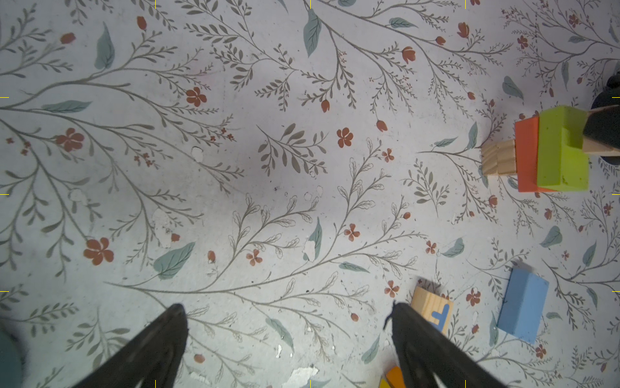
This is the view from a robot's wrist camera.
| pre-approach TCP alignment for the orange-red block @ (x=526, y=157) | Right by 21cm, then up by 3cm. |
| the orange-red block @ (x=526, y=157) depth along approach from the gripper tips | 12cm. |
